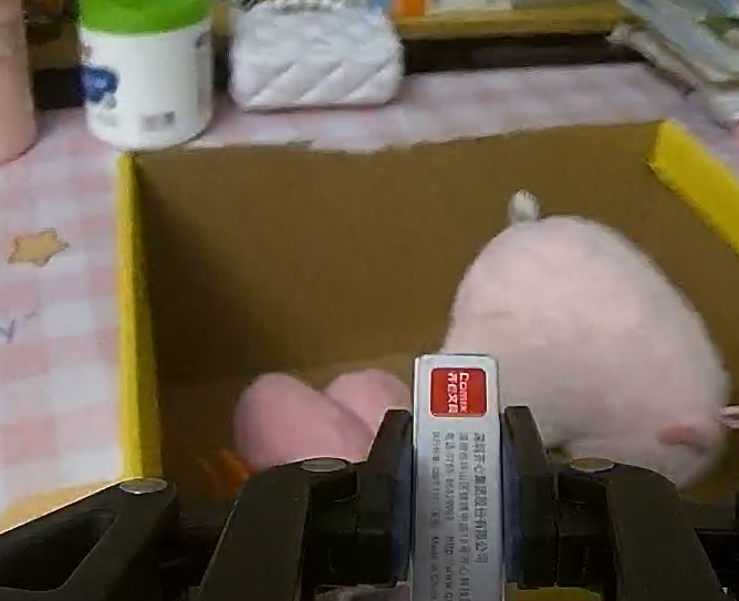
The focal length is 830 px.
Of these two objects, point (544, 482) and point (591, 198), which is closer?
point (544, 482)

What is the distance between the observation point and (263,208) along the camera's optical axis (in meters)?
0.332

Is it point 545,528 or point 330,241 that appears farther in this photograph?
point 330,241

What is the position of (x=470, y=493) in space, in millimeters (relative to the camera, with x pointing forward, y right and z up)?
(123, 15, -29)

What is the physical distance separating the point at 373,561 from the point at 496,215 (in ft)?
0.895

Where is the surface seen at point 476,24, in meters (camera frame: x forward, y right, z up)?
(0.700, 0.092, 0.243)

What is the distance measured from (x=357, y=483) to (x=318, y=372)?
27.8cm

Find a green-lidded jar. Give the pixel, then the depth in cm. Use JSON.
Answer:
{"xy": [146, 63], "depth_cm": 51.3}

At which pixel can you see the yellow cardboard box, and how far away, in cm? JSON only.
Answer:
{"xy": [133, 307], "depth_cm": 23.7}

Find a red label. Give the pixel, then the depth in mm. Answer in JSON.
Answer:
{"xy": [456, 506], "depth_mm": 122}

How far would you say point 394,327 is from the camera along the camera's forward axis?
0.383m

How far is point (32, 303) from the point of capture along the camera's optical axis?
42.0 centimetres

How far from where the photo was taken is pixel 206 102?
1.850ft

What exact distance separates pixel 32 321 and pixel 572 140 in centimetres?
28.3

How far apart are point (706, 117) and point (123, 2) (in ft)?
1.600

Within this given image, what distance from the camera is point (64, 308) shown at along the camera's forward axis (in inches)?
16.40

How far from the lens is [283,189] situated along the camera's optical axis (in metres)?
0.330

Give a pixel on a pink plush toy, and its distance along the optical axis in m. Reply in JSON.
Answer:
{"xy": [575, 340], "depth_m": 0.272}

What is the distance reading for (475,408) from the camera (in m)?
0.131

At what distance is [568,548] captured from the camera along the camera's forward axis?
0.097 meters

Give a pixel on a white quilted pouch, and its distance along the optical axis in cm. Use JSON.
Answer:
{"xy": [315, 52], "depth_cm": 58.1}

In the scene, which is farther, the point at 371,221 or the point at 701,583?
the point at 371,221
